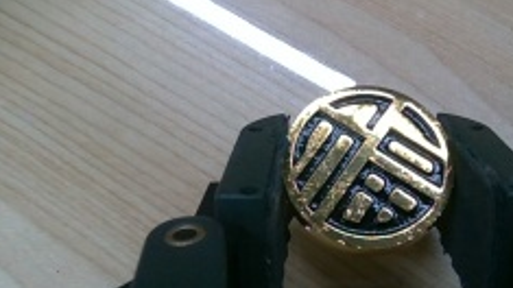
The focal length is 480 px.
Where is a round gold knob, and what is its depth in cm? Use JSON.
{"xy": [367, 162], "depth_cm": 8.4}
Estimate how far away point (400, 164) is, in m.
0.083
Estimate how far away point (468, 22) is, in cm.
14.0
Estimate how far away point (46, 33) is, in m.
0.135
